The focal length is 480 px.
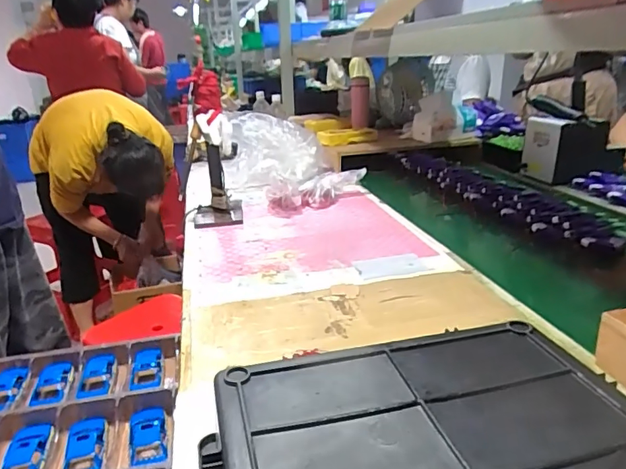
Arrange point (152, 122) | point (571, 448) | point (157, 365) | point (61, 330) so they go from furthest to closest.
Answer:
point (152, 122)
point (61, 330)
point (157, 365)
point (571, 448)

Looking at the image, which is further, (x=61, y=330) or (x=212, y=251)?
(x=61, y=330)

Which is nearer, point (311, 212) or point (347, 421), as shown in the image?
point (347, 421)

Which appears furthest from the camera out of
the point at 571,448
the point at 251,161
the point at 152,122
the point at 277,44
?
the point at 277,44

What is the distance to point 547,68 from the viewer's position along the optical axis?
205.1 centimetres

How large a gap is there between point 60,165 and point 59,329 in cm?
60.3

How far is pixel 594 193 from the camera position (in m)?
1.09

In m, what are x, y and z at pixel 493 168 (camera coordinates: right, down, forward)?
(0.503, -0.184, 1.365)

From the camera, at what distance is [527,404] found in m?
0.34

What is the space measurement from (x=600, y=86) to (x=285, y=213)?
157.0cm

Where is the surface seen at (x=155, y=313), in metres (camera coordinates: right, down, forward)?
(-0.430, 0.215, 1.280)

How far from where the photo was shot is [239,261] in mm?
807

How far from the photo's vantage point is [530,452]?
0.974ft

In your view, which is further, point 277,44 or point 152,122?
point 277,44

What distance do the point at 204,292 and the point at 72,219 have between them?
3.582 feet

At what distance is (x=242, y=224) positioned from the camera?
980 mm

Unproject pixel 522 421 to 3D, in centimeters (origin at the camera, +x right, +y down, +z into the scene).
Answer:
(13.8, 12.4, 32.3)

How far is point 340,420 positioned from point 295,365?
66mm

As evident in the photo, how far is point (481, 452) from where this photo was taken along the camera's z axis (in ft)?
0.98

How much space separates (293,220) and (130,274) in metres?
0.91

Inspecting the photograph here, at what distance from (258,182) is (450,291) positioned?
2.318ft

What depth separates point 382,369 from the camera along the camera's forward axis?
36.8cm

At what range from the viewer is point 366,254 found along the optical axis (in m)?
0.82
